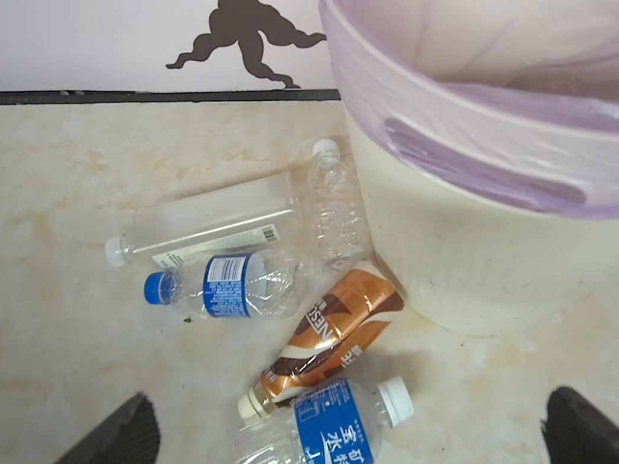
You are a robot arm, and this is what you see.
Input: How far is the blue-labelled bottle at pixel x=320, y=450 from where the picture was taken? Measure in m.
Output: 0.312 m
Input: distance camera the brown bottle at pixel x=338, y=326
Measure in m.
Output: 0.352 m
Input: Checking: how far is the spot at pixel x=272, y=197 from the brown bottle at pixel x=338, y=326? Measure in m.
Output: 0.148 m
